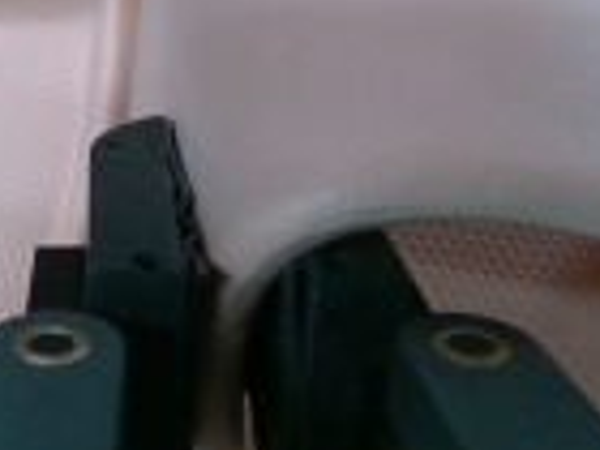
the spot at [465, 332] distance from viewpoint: 7.8 cm
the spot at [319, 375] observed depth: 8.1 cm
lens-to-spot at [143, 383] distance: 8.1 cm
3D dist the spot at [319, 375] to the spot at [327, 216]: 1.5 cm
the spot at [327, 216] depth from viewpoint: 8.8 cm
